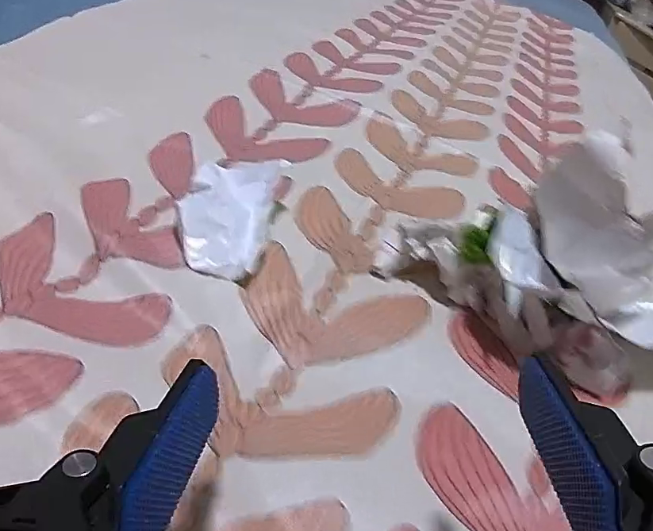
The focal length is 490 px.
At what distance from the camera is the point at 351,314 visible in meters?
0.240

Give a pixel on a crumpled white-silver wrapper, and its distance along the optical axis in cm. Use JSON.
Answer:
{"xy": [230, 219], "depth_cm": 27.8}

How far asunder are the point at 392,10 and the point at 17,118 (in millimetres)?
578

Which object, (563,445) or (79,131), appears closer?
(563,445)

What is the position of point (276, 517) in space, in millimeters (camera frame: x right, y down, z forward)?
(-18, 87, 153)

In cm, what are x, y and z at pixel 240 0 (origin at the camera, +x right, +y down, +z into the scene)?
(-12.3, -35.7, 58.8)

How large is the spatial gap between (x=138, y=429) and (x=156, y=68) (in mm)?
405

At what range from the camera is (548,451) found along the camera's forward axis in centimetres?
9.3

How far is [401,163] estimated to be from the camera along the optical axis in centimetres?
36.6

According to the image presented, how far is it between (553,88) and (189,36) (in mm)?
482

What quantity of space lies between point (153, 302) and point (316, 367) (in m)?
0.084

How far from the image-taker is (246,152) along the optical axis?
0.340m

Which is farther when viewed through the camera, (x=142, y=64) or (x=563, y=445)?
(x=142, y=64)

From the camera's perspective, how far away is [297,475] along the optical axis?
169mm

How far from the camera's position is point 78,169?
0.289 meters

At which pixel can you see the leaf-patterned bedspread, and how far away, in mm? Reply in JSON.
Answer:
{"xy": [48, 116], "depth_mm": 325}

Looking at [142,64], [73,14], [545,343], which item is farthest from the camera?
[73,14]

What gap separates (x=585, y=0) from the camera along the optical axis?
1468 mm

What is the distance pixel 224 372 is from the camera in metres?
0.202
